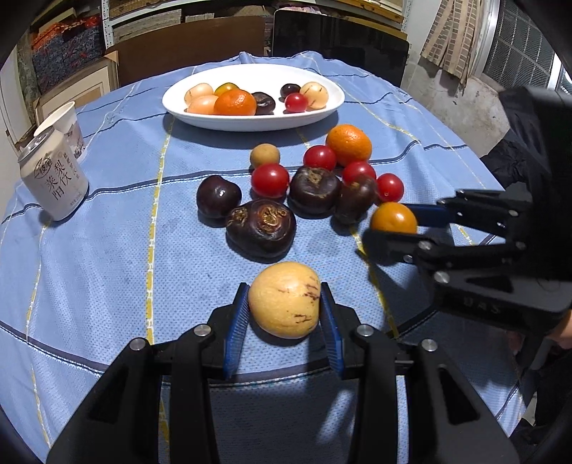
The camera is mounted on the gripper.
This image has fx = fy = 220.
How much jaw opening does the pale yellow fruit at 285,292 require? about 3.6 centimeters
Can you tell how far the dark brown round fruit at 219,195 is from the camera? about 14.5 centimeters
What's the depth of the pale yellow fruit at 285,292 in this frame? about 10.1 centimeters
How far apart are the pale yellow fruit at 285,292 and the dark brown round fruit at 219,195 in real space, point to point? about 8.3 centimeters
